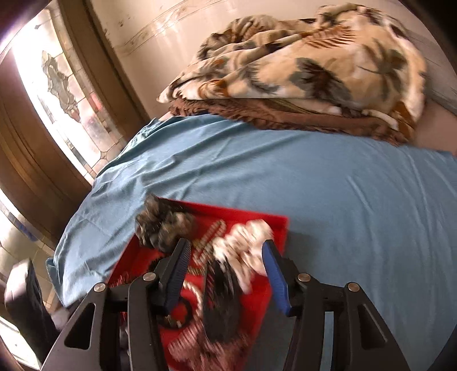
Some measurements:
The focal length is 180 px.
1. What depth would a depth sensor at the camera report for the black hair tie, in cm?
~18.0 centimetres
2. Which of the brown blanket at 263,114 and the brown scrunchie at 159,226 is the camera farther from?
The brown blanket
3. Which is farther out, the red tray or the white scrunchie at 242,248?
The red tray
